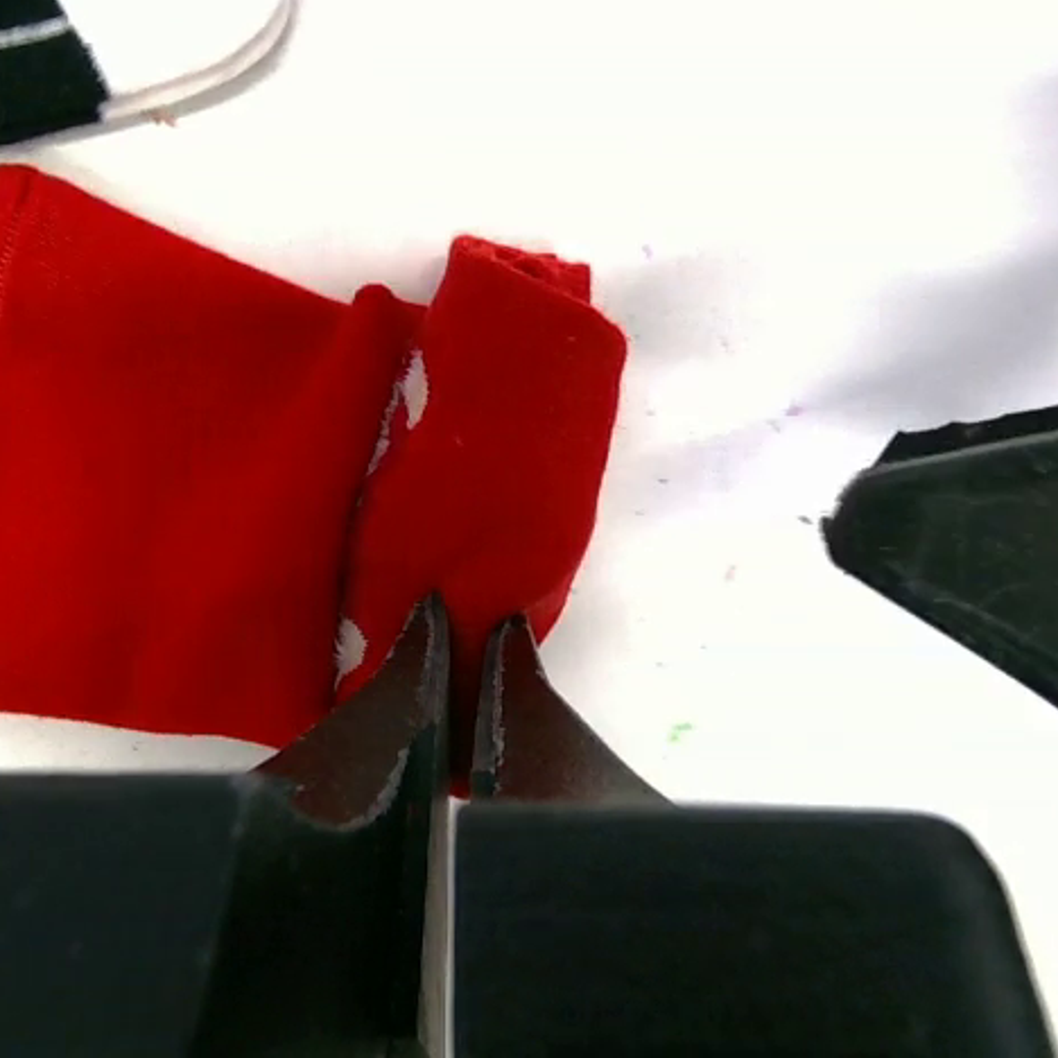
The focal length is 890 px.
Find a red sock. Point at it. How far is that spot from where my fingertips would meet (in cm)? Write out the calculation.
Where the fingertips would meet: at (479, 626), depth ≈ 14.9 cm
Red sock: at (89, 437), depth ≈ 13.6 cm
Ahead = object depth - fingertip depth = 13.6 - 14.9 = -1.3 cm
Right of the fingertips ≈ -6.0 cm
Down from the fingertips ≈ -3.1 cm
Straight-line distance = √(ahead² + right² + down²) = √((-1.3)² + (-6.0)² + (-3.1)²) = 6.9 cm
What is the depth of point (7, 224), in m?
0.126
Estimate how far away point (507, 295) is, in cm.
13.6
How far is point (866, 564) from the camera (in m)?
0.111
